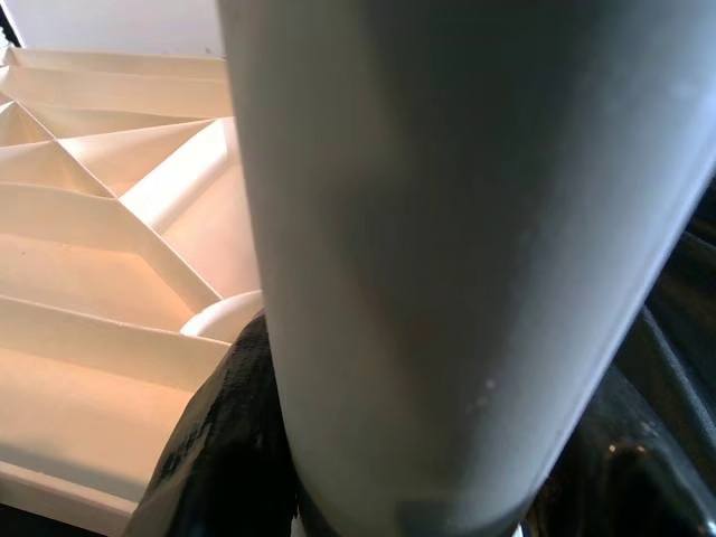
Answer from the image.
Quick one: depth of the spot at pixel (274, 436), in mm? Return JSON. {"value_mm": 60}
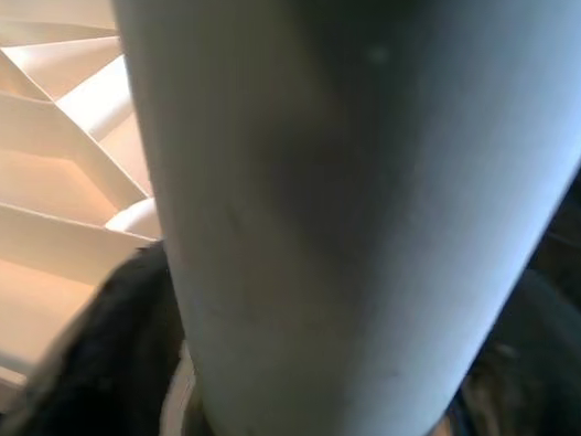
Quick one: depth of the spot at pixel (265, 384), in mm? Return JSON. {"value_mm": 56}
